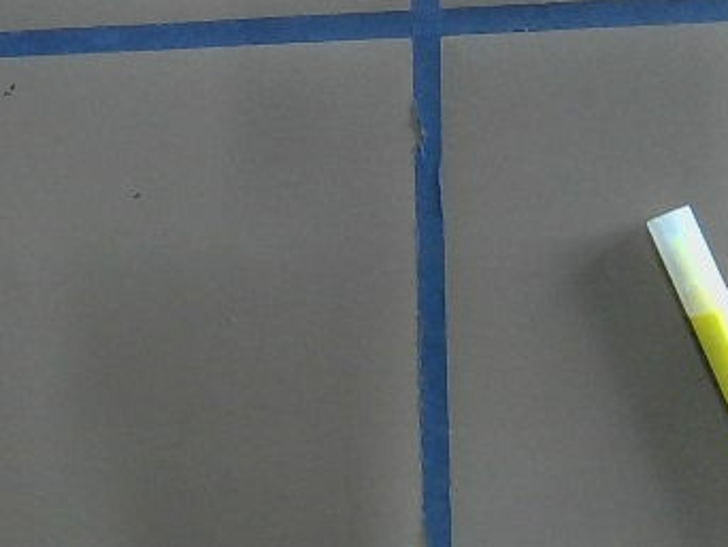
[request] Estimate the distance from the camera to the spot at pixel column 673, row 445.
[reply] 34.8 cm or so.
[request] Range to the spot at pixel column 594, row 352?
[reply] Depth: 35.0 cm.
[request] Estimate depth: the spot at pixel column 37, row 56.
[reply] Around 36.9 cm.
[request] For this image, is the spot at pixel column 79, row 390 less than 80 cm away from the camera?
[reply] Yep
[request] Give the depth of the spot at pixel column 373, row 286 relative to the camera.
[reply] Approximately 35.7 cm.
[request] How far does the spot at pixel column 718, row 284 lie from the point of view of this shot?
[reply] Around 33.7 cm.
